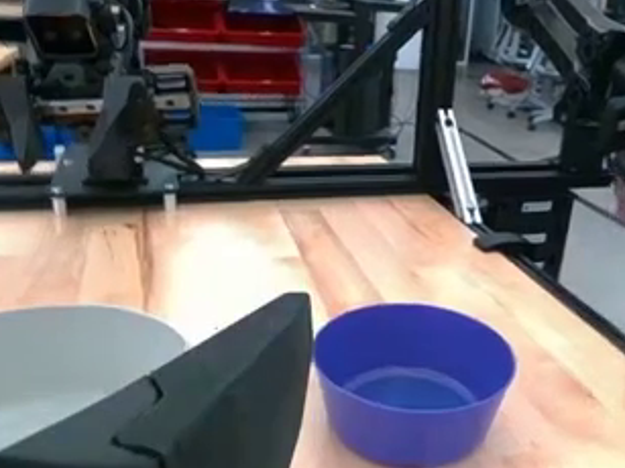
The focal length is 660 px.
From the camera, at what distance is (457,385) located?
416 mm

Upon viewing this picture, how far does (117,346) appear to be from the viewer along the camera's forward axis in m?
0.388

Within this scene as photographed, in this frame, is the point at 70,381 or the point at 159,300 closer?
the point at 70,381

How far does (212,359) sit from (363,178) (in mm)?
744

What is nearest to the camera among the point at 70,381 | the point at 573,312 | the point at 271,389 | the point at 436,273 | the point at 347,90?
the point at 271,389

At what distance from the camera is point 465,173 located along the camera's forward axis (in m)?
0.754

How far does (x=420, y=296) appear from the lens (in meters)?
0.556

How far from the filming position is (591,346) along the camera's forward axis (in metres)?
0.471

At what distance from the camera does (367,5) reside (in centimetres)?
368.7

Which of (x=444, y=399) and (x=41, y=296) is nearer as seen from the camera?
(x=444, y=399)

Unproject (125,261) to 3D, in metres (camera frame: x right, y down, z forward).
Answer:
(-0.160, 0.023, 0.610)

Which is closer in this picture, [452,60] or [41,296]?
[41,296]

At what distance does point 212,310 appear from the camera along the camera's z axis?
0.530 meters

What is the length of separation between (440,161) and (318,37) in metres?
3.222

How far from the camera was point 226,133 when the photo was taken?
3.563 metres

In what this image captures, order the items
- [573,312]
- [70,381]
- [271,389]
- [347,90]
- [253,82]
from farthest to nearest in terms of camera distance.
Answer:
[253,82] → [347,90] → [573,312] → [70,381] → [271,389]

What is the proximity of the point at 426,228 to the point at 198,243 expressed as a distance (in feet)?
0.773

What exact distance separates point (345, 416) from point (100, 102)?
13.18 inches

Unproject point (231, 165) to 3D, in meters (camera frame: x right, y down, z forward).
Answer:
(-0.099, -0.087, 0.858)

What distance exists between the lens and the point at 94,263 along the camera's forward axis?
604mm

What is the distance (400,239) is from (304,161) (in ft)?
0.846

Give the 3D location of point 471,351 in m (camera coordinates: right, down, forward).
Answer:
(0.101, 0.074, 0.410)

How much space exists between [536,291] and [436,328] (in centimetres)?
18.0
